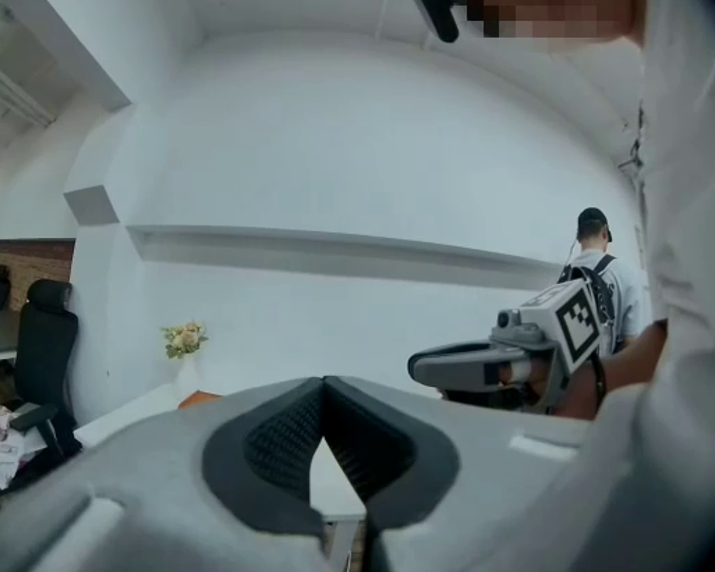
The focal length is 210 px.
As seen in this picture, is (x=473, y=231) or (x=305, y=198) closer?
(x=305, y=198)

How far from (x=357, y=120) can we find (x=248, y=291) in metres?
0.963

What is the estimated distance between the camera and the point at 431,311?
1.052m

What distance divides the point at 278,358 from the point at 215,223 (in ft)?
2.159

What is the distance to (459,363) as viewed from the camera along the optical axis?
165 mm

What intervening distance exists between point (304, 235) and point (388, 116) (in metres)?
0.733

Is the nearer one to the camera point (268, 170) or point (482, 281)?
point (268, 170)

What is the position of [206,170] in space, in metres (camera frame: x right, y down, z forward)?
(-0.659, -0.525, 0.719)

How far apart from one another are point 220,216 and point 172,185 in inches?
13.35

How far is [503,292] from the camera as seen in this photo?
1155mm

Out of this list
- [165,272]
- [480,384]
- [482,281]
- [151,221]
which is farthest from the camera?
[482,281]

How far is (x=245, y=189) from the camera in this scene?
74.7 cm

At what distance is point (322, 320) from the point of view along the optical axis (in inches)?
37.14

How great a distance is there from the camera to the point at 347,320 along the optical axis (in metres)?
0.967

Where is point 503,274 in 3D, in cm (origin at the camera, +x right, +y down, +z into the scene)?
(87.5, -6.1, 116.2)

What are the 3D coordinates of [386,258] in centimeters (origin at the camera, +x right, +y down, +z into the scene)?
(14.3, -13.5, 102.2)

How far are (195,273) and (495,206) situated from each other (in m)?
1.517

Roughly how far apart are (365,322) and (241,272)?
2.059 ft

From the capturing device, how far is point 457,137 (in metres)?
0.934

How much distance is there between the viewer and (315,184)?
0.798 meters

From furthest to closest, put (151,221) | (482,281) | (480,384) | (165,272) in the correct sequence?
(482,281) → (165,272) → (151,221) → (480,384)

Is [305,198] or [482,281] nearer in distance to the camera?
[305,198]

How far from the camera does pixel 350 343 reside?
3.159 feet
